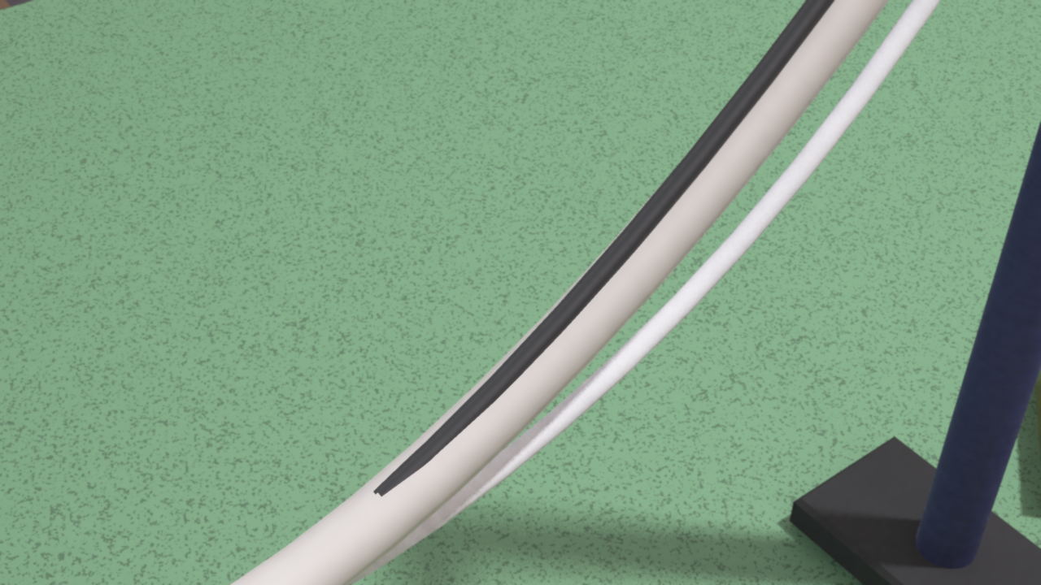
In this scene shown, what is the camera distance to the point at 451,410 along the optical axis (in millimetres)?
304

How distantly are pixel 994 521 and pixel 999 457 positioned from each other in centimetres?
6.3

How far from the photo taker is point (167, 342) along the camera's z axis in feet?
2.044

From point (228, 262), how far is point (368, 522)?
1.269 feet

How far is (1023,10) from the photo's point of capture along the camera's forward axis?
84.6 cm

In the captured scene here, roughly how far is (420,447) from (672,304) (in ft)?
0.221

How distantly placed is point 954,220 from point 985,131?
8.1 cm

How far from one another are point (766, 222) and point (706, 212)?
0.029 m

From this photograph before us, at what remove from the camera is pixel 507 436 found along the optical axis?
303 millimetres

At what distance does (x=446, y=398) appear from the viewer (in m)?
0.601

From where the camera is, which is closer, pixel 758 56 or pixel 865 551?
pixel 865 551

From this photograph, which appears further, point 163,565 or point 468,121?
point 468,121

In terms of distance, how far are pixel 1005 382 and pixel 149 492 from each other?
31.1 cm

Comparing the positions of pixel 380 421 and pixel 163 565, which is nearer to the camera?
pixel 163 565

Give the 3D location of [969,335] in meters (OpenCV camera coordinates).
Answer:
(0.193, 0.019, 0.635)

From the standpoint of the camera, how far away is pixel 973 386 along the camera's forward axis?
1.543 ft

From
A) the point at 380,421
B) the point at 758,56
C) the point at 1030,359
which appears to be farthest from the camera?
the point at 758,56

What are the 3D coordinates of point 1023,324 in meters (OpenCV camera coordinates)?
(0.151, 0.010, 0.445)

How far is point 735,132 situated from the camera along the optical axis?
0.996 ft

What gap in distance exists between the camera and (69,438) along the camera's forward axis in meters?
0.580

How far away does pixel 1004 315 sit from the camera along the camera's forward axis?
1.467ft

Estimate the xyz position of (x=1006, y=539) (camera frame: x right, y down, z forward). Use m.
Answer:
(0.174, 0.089, 0.531)

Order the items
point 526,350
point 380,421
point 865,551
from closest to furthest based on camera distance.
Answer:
point 526,350 → point 865,551 → point 380,421
